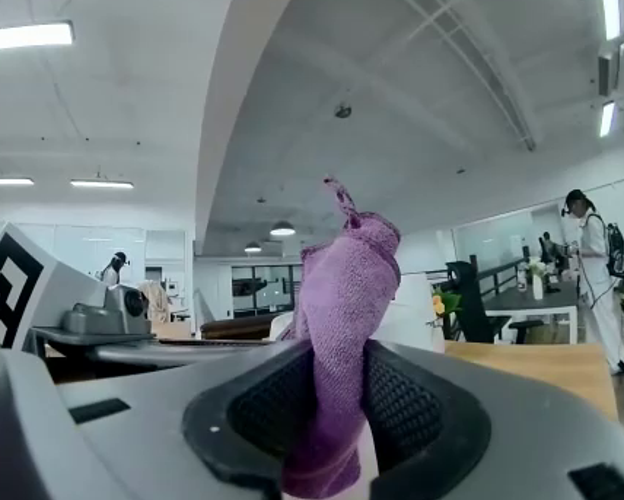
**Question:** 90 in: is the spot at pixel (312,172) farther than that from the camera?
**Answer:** Yes

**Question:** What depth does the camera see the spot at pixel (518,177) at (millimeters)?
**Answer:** 3769

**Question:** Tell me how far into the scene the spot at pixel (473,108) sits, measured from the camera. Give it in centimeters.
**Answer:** 269

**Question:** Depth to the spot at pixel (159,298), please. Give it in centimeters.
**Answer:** 272

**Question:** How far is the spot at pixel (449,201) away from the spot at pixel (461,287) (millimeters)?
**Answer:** 5395

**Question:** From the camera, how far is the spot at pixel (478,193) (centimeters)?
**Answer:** 470

